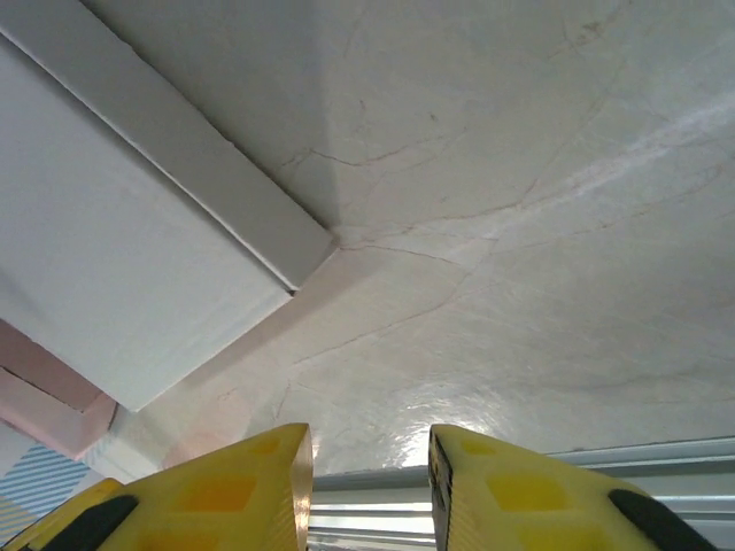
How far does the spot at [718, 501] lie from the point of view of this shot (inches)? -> 6.9
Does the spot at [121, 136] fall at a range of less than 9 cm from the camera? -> no
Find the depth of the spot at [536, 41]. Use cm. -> 9.6
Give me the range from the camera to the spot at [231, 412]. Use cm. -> 30.3
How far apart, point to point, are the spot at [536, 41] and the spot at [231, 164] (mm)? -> 92
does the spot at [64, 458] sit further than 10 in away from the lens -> yes
